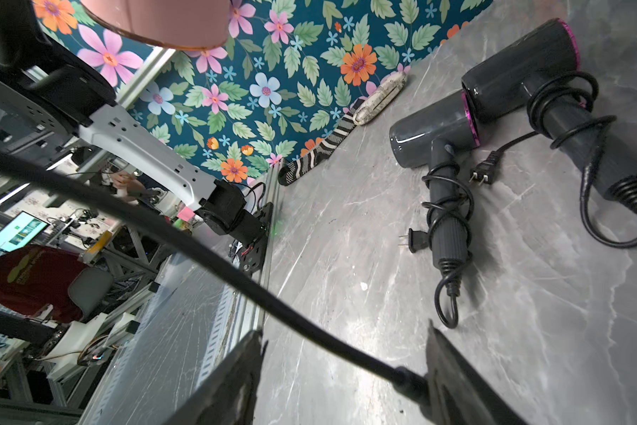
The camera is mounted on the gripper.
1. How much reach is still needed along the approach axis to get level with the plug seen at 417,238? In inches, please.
7.4 inches.
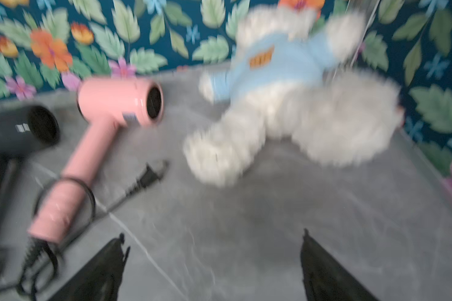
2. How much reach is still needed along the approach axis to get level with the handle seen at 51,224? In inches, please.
3.8 inches.
